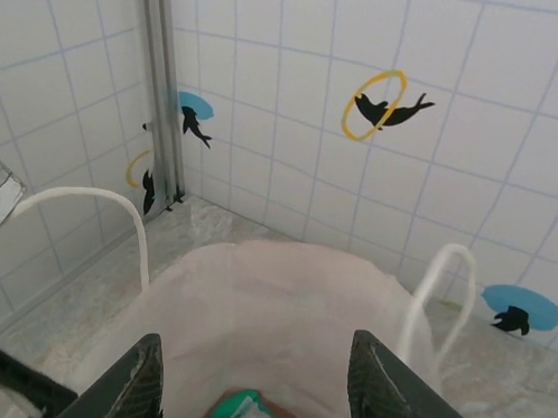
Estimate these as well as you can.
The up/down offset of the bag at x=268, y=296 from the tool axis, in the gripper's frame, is 5 inches down.
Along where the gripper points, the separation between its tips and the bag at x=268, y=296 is 7 inches.
